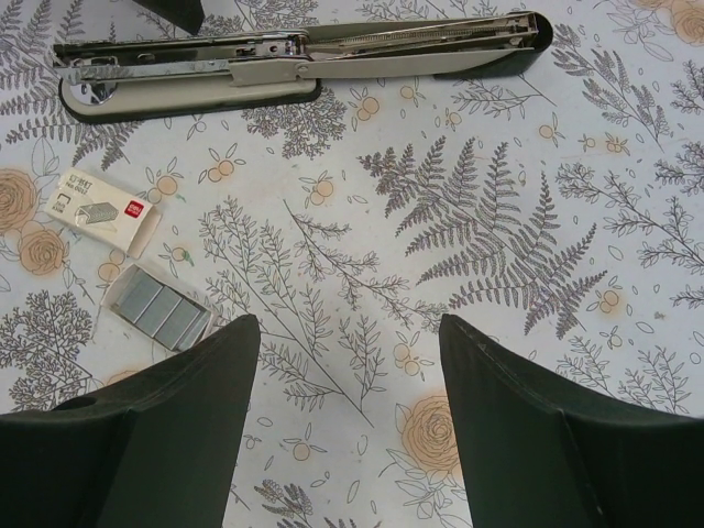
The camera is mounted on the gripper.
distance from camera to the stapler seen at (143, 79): 25 cm.
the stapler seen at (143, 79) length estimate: 29 cm.
